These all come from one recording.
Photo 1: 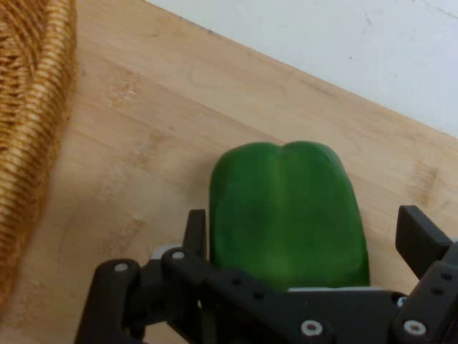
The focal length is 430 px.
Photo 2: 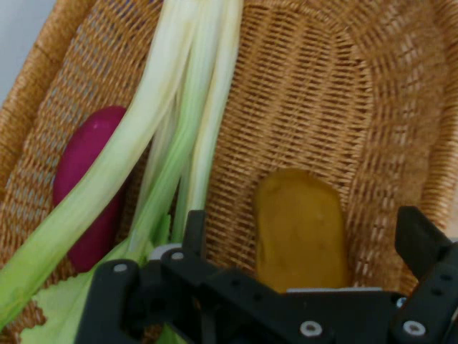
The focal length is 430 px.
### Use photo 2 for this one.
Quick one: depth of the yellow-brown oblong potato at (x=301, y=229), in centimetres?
The depth is 23.8 centimetres.

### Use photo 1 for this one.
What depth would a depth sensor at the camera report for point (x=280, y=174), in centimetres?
The camera is 18.0 centimetres from point (x=280, y=174).

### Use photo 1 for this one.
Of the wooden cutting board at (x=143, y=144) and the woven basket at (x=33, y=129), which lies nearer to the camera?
The woven basket, it seems.

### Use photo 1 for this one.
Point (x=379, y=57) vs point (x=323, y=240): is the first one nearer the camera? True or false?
False.

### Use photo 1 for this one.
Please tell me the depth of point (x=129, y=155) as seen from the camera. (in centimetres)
About 23.3 centimetres from the camera.

